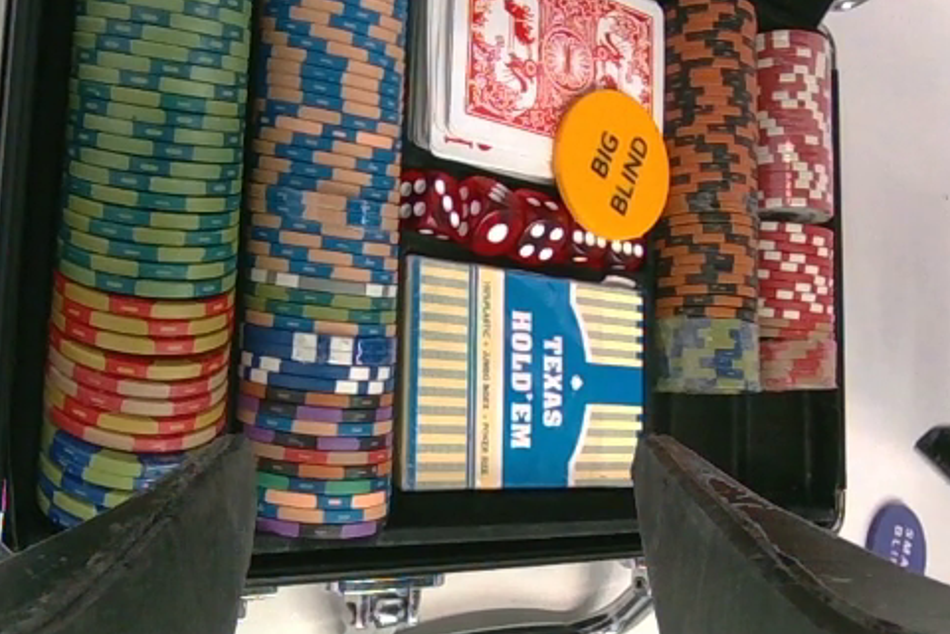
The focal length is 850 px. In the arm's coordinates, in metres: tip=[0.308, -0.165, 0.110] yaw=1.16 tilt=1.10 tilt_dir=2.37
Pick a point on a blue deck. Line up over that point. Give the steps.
Blue deck: at (531, 373)
Going straight down, the gripper lands at: (300, 452)
Offset right in the picture ≈ 0.080 m
Offset up in the picture ≈ 0.023 m
Picture right, in the arm's axes = (cos(yaw), sin(yaw)) = (cos(1.16), sin(1.16)) = (0.399, 0.917)
Picture up, in the arm's axes = (-sin(yaw), cos(yaw)) = (-0.917, 0.399)
Move = offset right × picture right + offset up × picture up = 0.080 × (0.399, 0.917) + 0.023 × (-0.917, 0.399) = (0.011, 0.083) m
Target = tip + move = (0.308, -0.165) + (0.011, 0.083) = (0.319, -0.082) m
Length of the move = √(0.011² + 0.083²) = 0.084 m
Already lined up (within 0.02 m)? 0.084 ≥ 0.02, so no
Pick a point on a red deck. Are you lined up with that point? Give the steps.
Red deck: at (541, 42)
Going straight down, the gripper lands at: (300, 452)
Offset right in the picture ≈ 0.081 m
Offset up in the picture ≈ 0.126 m
Picture right, in the arm's axes = (cos(yaw), sin(yaw)) = (cos(1.16), sin(1.16)) = (0.399, 0.917)
Picture up, in the arm's axes = (-sin(yaw), cos(yaw)) = (-0.917, 0.399)
Move = offset right × picture right + offset up × picture up = 0.081 × (0.399, 0.917) + 0.126 × (-0.917, 0.399) = (-0.083, 0.125) m
Target = tip + move = (0.308, -0.165) + (-0.083, 0.125) = (0.225, -0.040) m
Length of the move = √((-0.083)² + 0.125²) = 0.150 m
Lined up (within 0.02 m)? 0.150 ≥ 0.02, so no
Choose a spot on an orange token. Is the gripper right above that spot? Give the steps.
Orange token: at (610, 163)
Going straight down, the gripper lands at: (300, 452)
Offset right in the picture ≈ 0.109 m
Offset up in the picture ≈ 0.091 m
Picture right, in the arm's axes = (cos(yaw), sin(yaw)) = (cos(1.16), sin(1.16)) = (0.399, 0.917)
Picture up, in the arm's axes = (-sin(yaw), cos(yaw)) = (-0.917, 0.399)
Move = offset right × picture right + offset up × picture up = 0.109 × (0.399, 0.917) + 0.091 × (-0.917, 0.399) = (-0.040, 0.136) m
Target = tip + move = (0.308, -0.165) + (-0.040, 0.136) = (0.268, -0.029) m
Length of the move = √((-0.040)² + 0.136²) = 0.142 m
Lined up (within 0.02 m)? 0.142 ≥ 0.02, so no
